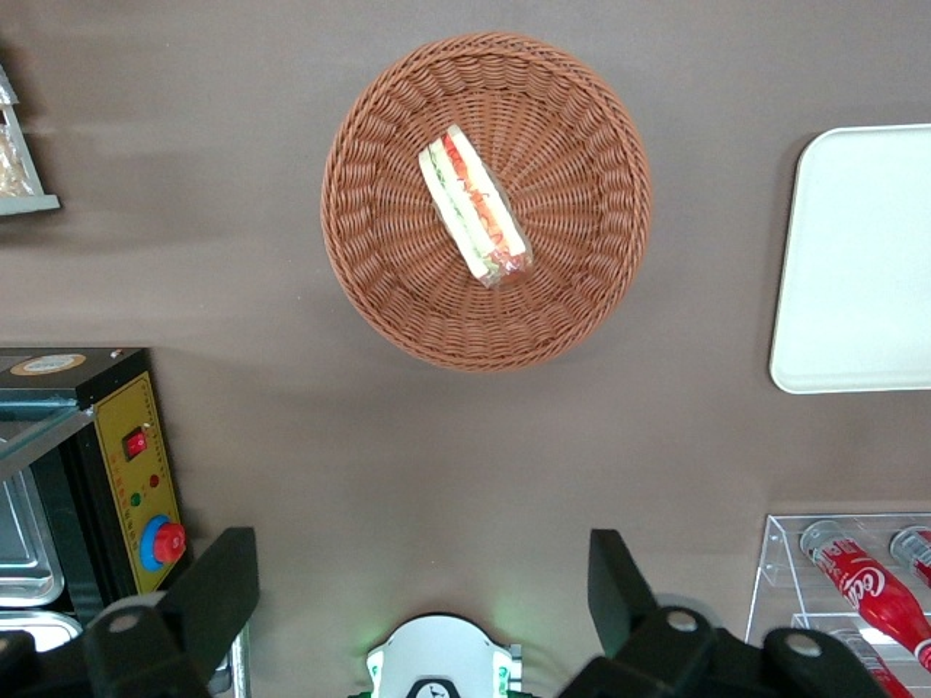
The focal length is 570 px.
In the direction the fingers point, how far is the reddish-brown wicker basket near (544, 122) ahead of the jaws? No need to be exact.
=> Around 39 cm.
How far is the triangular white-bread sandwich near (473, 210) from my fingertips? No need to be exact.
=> Around 34 cm.
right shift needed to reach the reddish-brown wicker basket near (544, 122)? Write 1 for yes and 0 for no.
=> 1
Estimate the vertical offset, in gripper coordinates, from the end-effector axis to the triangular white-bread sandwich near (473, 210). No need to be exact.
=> Up 12 cm.
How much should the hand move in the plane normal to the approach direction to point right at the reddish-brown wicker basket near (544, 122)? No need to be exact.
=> Right 8 cm; up 20 cm.
